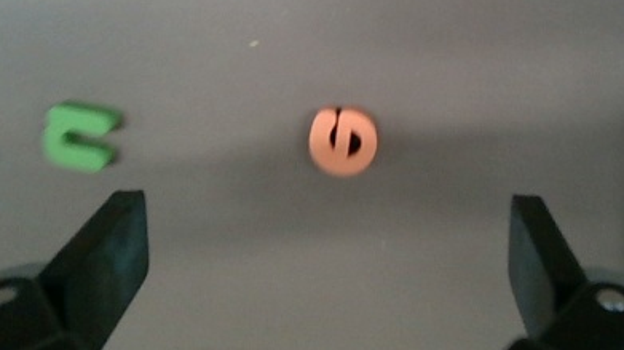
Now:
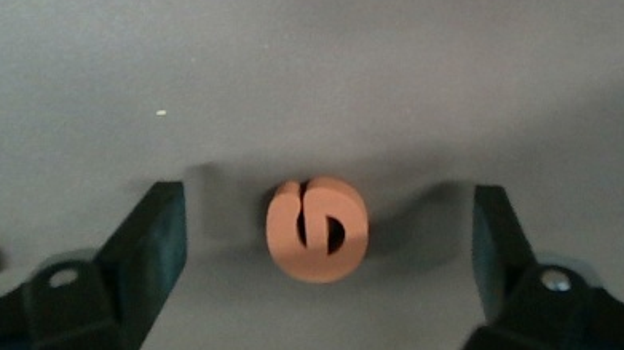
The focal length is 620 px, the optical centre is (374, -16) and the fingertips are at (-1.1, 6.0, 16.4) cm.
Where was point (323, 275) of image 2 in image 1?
[341, 169]
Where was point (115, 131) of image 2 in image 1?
[217, 54]
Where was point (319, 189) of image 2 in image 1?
[350, 114]
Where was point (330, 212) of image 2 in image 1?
[355, 130]
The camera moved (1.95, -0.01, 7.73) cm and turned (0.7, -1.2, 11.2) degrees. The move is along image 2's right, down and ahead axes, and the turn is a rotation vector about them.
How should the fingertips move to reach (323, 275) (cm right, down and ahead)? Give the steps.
In image 1: (341, 169)
Lens distortion: small
With the camera's turn undone = (341, 169) rotated by (-0.7, 1.2, -11.2) degrees = (391, 179)
Parallax in y = 179 - 275 = -96 px
Pixels from centre = 179 - (-16) = 195 px
Depth = (focal length × move down - pixels from centre × move ahead) / parallax = (620 × (-0.01) - 195 × 7.73) / (-96) = (-6.2 - 1507.35) / (-96) = -1513.55 / (-96) = 15.8 cm
Right of the camera = (x - centre x) × depth / focal length = (323 - 374) × 15.8 / 620 = -1.3 cm
Down from the camera = (y - centre y) × depth / focal length = (275 - (-16)) × 15.8 / 620 = 7.4 cm
Offset = (right, down, depth) - fingertips = (-1.3, 7.4, 15.8) - (-1.1, 6.0, 16.4) = (-0.2, 1.4, -0.6) cm
Between the fingers? maybe
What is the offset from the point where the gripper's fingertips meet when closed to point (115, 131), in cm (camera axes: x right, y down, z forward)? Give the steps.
In image 1: (217, 54)
Lens distortion: small
With the camera's turn undone = (217, 54) rotated by (-0.7, 1.2, -11.2) degrees = (248, 89)
Parallax in x = 248 - 115 = 133 px
Pixels from centre = 248 - 374 = -126 px
Depth = (focal length × move right - pixels from centre × move ahead) / parallax = (620 × 1.95 - (-126) × 7.73) / 133 = (1209 - (-973.98)) / 133 = 2182.98 / 133 = 16.4 cm
Right of the camera = (x - centre x) × depth / focal length = (115 - 374) × 16.4 / 620 = -6.9 cm
Down from the camera = (y - centre y) × depth / focal length = (131 - (-16)) × 16.4 / 620 = 3.9 cm
Offset = (right, down, depth) - fingertips = (-6.9, 3.9, 16.4) - (-1.1, 6.0, 16.4) = (-5.8, -2.1, 0.0) cm
Between the fingers? no
